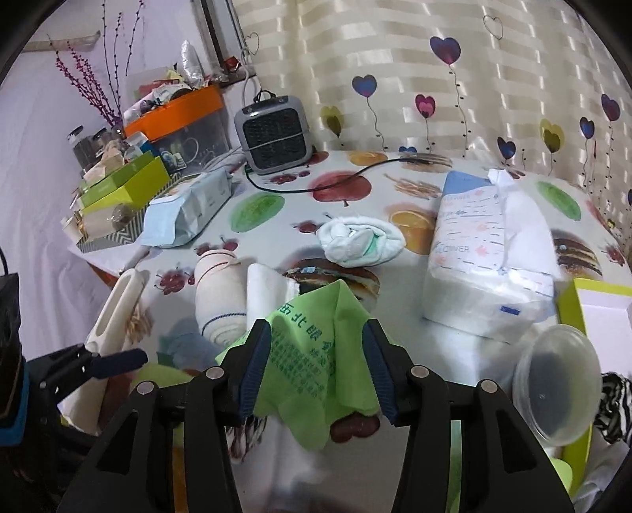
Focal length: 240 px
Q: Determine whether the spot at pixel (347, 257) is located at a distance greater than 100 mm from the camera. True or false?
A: True
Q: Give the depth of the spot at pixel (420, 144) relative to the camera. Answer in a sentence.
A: From where the picture was taken, the spot at pixel (420, 144) is about 406 mm away.
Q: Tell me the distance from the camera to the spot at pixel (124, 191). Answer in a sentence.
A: The camera sees the spot at pixel (124, 191) at a depth of 374 mm.
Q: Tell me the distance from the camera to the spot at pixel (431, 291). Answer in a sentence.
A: In this image, the depth of the spot at pixel (431, 291) is roughly 142 mm.
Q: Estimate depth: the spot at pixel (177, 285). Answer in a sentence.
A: The distance between the lens and the spot at pixel (177, 285) is 255 mm.
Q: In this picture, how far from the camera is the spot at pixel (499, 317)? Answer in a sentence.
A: The spot at pixel (499, 317) sits 121 mm from the camera.
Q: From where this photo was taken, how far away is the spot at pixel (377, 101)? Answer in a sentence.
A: The spot at pixel (377, 101) sits 370 mm from the camera.
